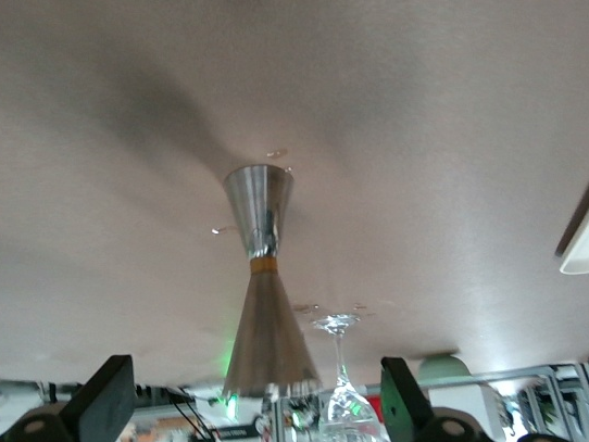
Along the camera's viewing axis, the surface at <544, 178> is 271 mm out.
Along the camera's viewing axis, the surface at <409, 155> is 234 mm out.
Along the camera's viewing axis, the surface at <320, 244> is 337 mm out.
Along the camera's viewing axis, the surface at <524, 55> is 175 mm out.
